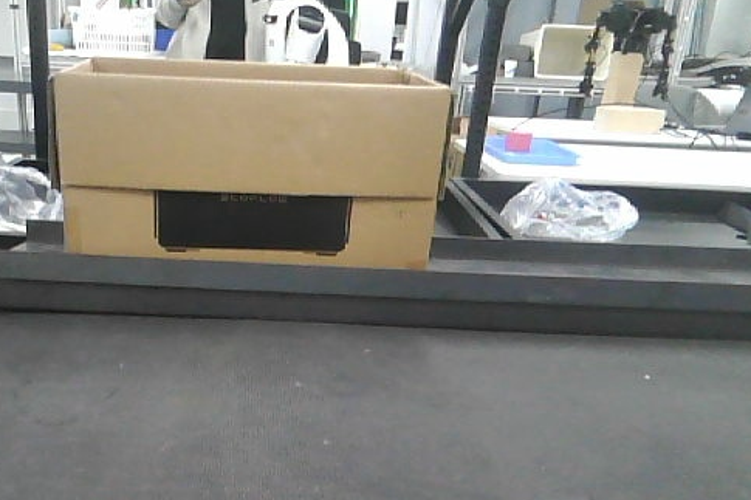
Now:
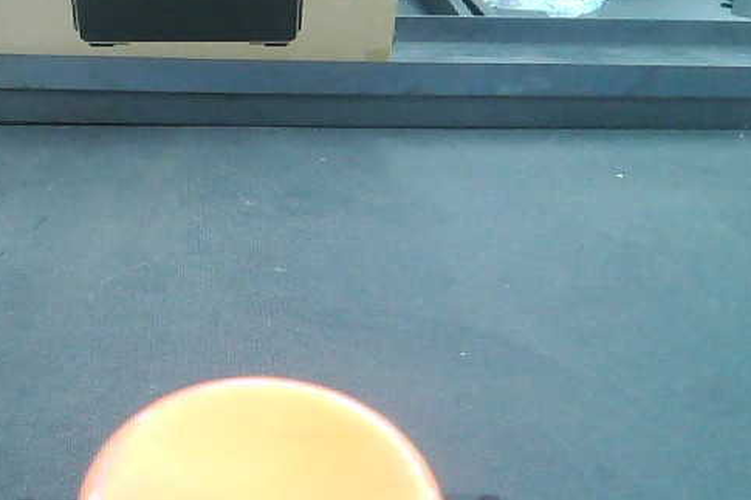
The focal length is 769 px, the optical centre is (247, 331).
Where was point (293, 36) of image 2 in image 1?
[341, 248]
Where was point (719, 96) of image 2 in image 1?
[737, 311]
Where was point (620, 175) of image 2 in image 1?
[647, 377]
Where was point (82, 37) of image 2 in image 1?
[160, 243]
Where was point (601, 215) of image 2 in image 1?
[631, 411]
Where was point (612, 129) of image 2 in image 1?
[638, 337]
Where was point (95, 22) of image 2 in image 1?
[172, 231]
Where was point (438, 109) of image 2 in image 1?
[473, 312]
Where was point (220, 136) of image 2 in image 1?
[274, 329]
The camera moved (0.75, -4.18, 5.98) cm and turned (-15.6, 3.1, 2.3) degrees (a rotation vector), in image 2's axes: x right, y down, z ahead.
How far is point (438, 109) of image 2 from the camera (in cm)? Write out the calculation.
Match in image 1: (473, 312)
Lens distortion: small
Corrected for the turn = (473, 312) rotated by (15.6, -3.1, -2.3) degrees = (432, 89)
Disparity in y = 89 − 109 = -20 px
Pixels from centre = 89 − 331 = -242 px
Depth = (focal length × move down − pixels from centre × move ahead) ÷ disparity = (769 × (-4.18) − (-242) × 5.98) ÷ (-20) = (-3214.42 − (-1447.16)) ÷ (-20) = -1767.26 ÷ (-20) = 88.4 cm
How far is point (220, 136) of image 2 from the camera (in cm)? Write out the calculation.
Match in image 1: (274, 329)
Lens distortion: small
Corrected for the turn = (274, 329) rotated by (15.6, -3.1, -2.3) degrees = (228, 114)
Disparity in y = 114 − 136 = -22 px
Pixels from centre = 114 − 331 = -217 px
Depth = (focal length × move down − pixels from centre × move ahead) ÷ disparity = (769 × (-4.18) − (-217) × 5.98) ÷ (-22) = (-3214.42 − (-1297.66)) ÷ (-22) = -1916.76 ÷ (-22) = 87.1 cm
